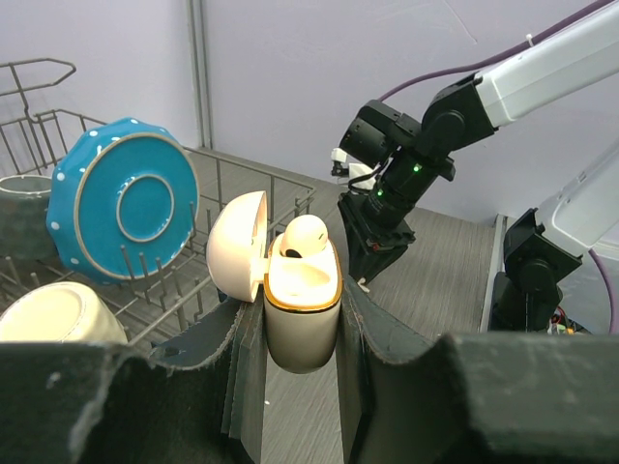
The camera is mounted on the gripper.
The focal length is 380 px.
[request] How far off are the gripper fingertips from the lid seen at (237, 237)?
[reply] about 0.057 m
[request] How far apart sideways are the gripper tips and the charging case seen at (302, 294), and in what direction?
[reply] right by 0.001 m
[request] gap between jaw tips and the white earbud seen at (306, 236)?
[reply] about 0.031 m
